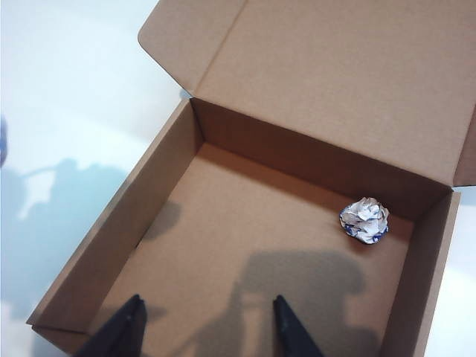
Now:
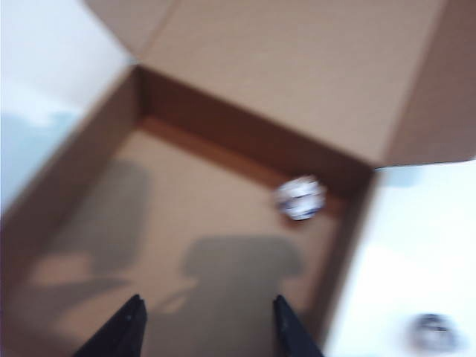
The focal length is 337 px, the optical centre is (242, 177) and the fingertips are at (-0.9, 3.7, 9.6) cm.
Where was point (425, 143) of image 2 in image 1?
out of view
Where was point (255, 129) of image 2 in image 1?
[314, 152]
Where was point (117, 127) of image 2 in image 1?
[179, 156]
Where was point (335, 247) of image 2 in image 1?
[404, 271]
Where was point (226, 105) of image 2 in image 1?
[282, 130]
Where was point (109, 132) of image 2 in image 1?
[171, 161]
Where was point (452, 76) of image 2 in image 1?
out of view
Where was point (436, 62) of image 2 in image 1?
out of view
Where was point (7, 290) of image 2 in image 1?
[85, 311]
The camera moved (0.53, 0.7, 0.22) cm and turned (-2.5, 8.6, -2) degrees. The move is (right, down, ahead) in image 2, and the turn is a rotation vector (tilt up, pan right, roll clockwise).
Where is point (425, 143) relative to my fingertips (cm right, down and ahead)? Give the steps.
Match in image 1: out of view, so can't triangulate
Depth ≈ 22.0 cm
Right of the camera = (x - centre x) × depth / focal length = (425 - 242) × 22.0 / 337 = 11.9 cm
Down from the camera = (y - centre y) × depth / focal length = (143 - 177) × 22.0 / 337 = -2.2 cm
From the fingertips = (right, down, depth) - fingertips = (11.9, -2.2, 22.0) - (-0.9, 3.7, 9.6) = (12.8, -5.9, 12.4) cm
Between the fingers? no
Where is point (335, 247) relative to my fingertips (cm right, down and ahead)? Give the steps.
Match in image 1: (404, 271)
Lens distortion: small
Corrected for the turn = (404, 271) rotated by (2.5, -8.6, 2) degrees = (341, 255)
Parallax in y = 255 - 247 = 8 px, too small to triangulate
Depth ≈ 25.6 cm
Right of the camera = (x - centre x) × depth / focal length = (335 - 242) × 25.6 / 337 = 7.1 cm
Down from the camera = (y - centre y) × depth / focal length = (247 - 177) × 25.6 / 337 = 5.3 cm
From the fingertips = (right, down, depth) - fingertips = (7.1, 5.3, 25.6) - (-0.9, 3.7, 9.6) = (8.0, 1.6, 16.0) cm
Between the fingers? no
